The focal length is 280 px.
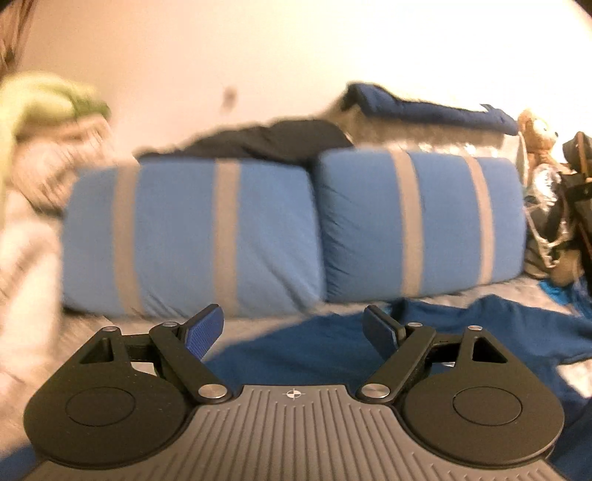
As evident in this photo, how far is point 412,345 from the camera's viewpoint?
8.1cm

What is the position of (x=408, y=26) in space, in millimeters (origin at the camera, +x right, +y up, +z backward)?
(389, 749, -643)

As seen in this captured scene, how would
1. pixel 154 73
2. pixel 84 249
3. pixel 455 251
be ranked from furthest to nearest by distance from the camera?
pixel 154 73 > pixel 455 251 > pixel 84 249

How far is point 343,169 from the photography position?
20.63 inches

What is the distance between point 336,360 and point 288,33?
2.873ft

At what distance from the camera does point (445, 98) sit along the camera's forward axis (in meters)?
0.55

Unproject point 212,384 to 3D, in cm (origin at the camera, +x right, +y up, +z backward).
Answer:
(-2.1, -3.6, -6.2)

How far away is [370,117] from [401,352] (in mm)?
608

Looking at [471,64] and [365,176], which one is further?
[471,64]

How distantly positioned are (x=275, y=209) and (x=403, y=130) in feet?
1.30

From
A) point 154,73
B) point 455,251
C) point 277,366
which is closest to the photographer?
point 277,366

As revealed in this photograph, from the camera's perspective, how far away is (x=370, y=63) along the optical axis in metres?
0.70

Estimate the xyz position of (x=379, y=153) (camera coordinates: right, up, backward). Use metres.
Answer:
(0.182, 0.198, -0.542)

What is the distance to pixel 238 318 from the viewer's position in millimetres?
519

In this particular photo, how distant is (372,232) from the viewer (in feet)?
1.70

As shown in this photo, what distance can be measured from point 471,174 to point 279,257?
1.584 ft

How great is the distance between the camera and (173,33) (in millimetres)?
627

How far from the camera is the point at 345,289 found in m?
0.54

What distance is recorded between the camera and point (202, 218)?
1.564 ft

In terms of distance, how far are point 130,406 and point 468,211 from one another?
651mm

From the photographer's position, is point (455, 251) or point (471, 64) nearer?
point (455, 251)

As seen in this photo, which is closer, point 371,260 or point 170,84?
point 371,260

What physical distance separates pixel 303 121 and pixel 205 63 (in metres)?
0.40
